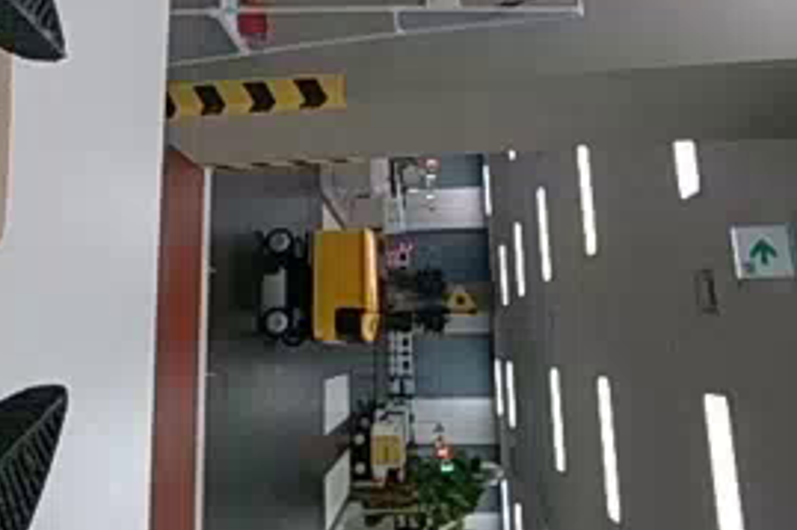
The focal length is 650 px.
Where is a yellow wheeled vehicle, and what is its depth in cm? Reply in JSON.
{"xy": [321, 270], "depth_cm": 417.9}
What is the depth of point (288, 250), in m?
4.344
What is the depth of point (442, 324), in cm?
1217.7
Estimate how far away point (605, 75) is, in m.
2.145
